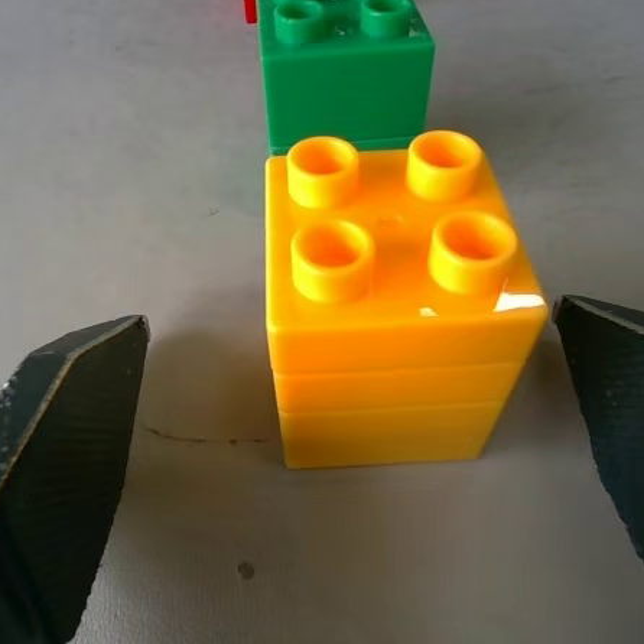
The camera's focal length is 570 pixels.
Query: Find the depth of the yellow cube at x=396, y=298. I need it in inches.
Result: 2.7in
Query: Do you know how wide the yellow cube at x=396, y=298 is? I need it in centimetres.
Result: 3.3cm
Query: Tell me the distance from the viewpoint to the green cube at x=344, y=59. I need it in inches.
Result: 4.1in
